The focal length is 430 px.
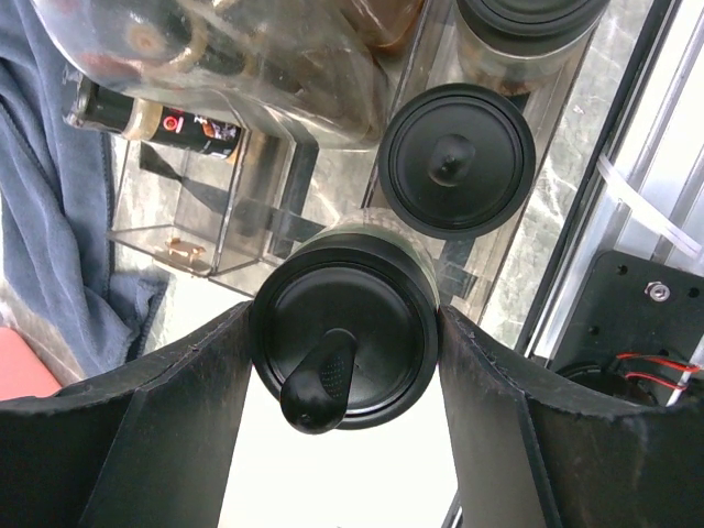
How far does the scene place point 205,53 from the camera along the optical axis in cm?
11.0

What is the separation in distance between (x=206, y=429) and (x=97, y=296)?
29.5cm

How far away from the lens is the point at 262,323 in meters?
0.136

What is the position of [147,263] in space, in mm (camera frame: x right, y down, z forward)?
(-171, 2, 347)

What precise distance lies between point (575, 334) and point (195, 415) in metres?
0.243

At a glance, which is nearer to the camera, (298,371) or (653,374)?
(298,371)

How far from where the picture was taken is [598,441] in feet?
0.153

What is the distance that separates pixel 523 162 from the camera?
0.545 ft

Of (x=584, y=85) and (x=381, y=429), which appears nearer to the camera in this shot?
(x=584, y=85)

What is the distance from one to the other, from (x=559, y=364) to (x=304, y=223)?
0.192 m

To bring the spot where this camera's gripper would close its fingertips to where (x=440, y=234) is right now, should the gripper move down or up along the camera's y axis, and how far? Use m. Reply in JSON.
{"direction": "up", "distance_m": 0.029}

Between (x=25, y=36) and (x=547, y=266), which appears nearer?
(x=547, y=266)

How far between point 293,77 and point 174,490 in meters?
0.127

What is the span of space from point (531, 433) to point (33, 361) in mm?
458

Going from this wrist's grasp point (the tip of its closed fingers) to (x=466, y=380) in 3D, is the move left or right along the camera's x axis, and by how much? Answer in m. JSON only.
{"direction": "right", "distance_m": 0.031}

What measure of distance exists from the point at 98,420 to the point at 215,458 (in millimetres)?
54

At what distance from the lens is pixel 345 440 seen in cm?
33.1

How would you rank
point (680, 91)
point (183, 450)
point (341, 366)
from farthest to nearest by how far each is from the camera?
point (680, 91) → point (341, 366) → point (183, 450)

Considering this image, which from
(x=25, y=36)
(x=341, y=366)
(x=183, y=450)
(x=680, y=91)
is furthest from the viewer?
(x=25, y=36)

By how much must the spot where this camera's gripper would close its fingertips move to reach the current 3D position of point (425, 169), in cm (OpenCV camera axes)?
(3.1, -5.5, 2.2)

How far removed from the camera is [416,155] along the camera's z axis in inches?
6.76

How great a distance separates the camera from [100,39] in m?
0.099

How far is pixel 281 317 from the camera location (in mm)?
134

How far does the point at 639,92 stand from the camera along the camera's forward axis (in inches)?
9.74

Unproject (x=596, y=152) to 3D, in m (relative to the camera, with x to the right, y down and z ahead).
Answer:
(0.142, -0.066, 0.258)

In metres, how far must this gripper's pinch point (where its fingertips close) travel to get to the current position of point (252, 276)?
0.191

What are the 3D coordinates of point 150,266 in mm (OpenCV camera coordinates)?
(-169, 4, 346)
